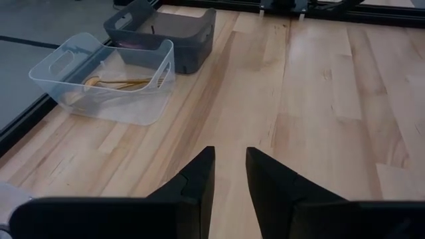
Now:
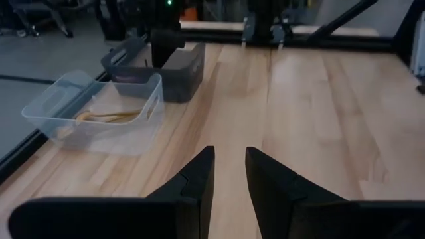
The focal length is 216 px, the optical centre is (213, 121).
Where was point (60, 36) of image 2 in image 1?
out of view
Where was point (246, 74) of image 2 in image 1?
[263, 45]
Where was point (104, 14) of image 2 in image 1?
out of view
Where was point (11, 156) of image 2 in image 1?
[21, 119]
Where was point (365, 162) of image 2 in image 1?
[385, 145]
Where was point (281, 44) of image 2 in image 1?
[302, 13]
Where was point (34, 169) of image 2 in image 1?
[44, 133]
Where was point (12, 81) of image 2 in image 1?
[20, 45]
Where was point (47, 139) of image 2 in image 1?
[56, 103]
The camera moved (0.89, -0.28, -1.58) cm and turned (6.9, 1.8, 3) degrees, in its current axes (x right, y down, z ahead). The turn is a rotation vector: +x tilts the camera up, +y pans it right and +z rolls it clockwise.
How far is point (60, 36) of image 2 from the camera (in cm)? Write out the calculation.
Same point in image 1: out of view, so can't triangulate
Depth by eye ~ 306.2 cm
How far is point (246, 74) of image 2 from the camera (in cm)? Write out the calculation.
Same point in image 1: (263, 45)
Lens distortion: small
Corrected for the turn = (263, 45) rotated by (-6.9, -1.8, -3) degrees = (251, 71)
Shift in x = 251 - 246 = 5 px, too small to triangulate
Depth by eye ~ 53.5 cm
